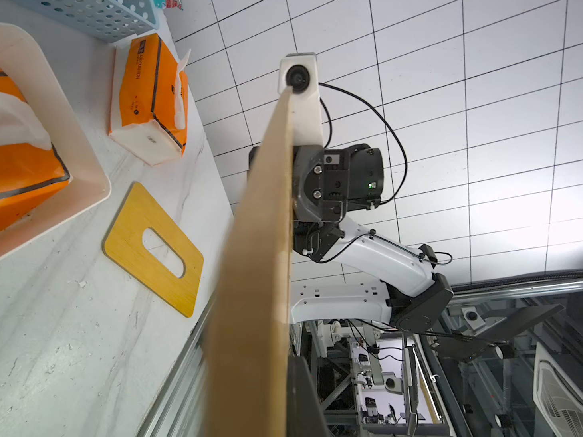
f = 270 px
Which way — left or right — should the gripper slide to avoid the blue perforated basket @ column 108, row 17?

right

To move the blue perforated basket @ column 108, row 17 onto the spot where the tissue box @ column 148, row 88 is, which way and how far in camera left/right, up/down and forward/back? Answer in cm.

3.6cm right, then 6.7cm down, then 3.8cm forward

